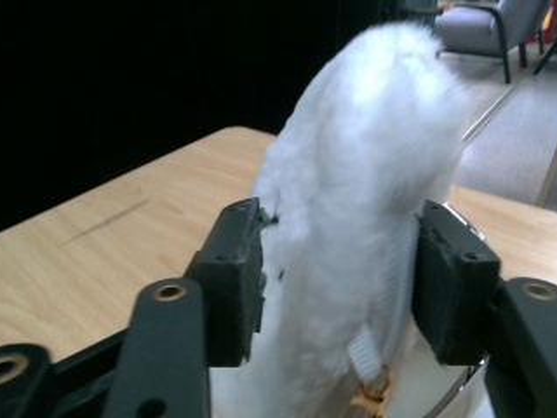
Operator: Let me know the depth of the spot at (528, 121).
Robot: 210.9 centimetres.
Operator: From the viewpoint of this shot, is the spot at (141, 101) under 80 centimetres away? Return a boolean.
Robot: False
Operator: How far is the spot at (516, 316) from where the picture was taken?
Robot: 6.1 centimetres.
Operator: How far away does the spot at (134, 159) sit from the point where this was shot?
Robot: 109.9 centimetres.
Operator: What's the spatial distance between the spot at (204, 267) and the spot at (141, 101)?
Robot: 110.5 centimetres.
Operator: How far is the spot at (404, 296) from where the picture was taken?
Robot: 9.0 centimetres.
